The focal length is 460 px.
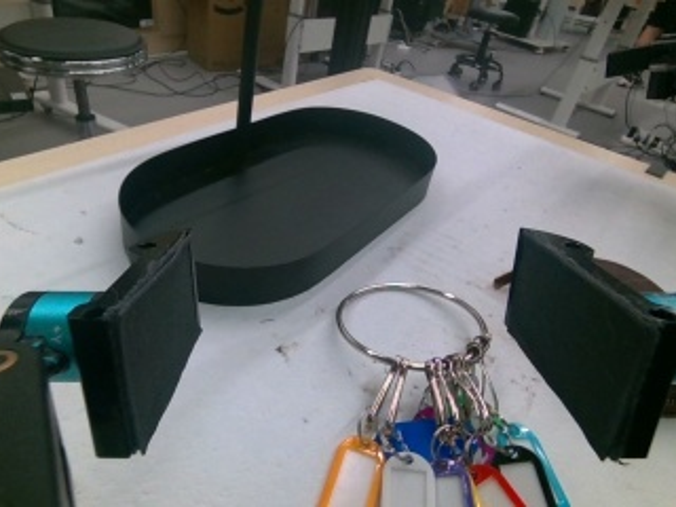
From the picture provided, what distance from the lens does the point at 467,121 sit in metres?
0.60

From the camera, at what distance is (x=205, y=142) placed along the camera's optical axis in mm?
366

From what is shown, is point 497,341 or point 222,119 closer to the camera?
point 497,341

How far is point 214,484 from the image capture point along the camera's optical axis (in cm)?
18.7

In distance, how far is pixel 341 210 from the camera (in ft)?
1.22

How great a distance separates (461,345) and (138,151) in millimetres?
318

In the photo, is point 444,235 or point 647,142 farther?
point 647,142

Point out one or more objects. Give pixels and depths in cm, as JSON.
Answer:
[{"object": "tray wall", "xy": [288, 279], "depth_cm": 27.1}]

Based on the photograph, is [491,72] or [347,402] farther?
[491,72]

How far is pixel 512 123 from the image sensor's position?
66.3 cm

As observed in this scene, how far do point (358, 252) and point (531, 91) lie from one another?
10.863 ft

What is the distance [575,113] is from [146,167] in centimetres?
320.7

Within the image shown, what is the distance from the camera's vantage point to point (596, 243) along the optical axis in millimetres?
401

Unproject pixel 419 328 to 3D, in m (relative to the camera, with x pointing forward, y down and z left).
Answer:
(0.282, 0.046, -0.049)

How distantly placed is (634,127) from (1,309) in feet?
10.72

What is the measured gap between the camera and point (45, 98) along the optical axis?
175.1cm

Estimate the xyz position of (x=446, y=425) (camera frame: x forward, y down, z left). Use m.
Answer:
(0.213, 0.079, -0.050)

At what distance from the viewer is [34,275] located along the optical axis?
0.26m
